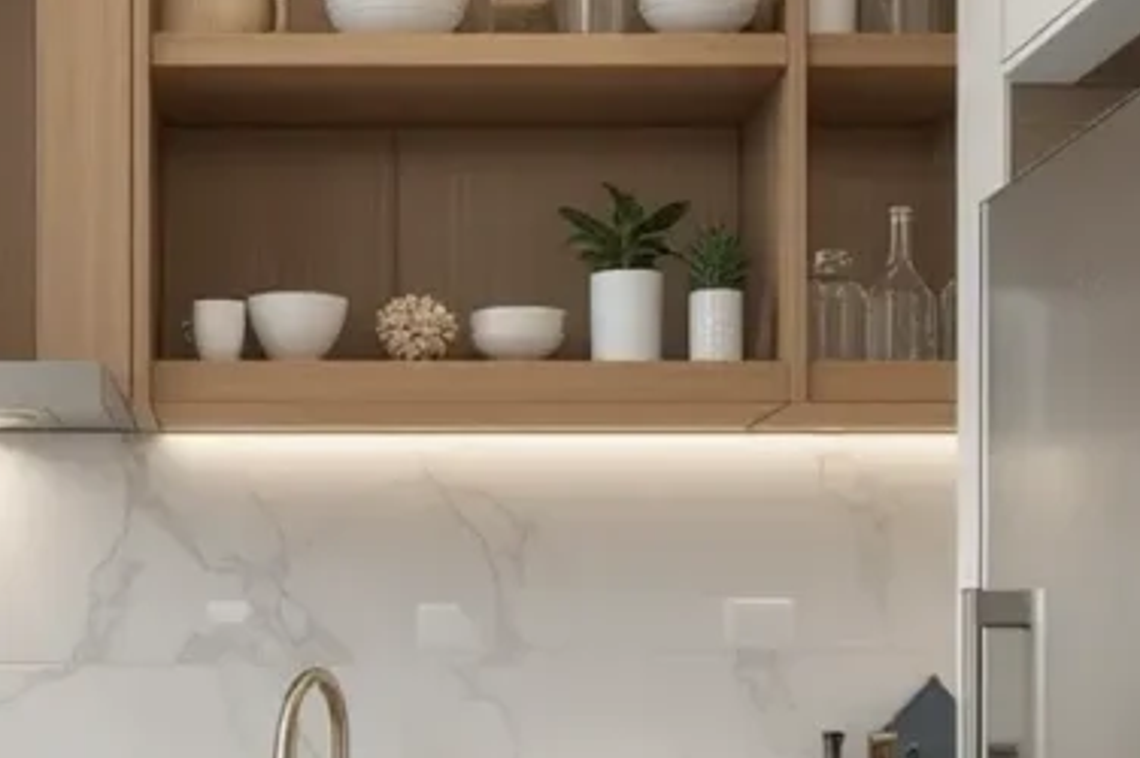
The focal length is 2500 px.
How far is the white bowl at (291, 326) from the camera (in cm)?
333.6
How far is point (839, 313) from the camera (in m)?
3.338
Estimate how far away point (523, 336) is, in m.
3.328
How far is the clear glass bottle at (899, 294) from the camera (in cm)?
335.7
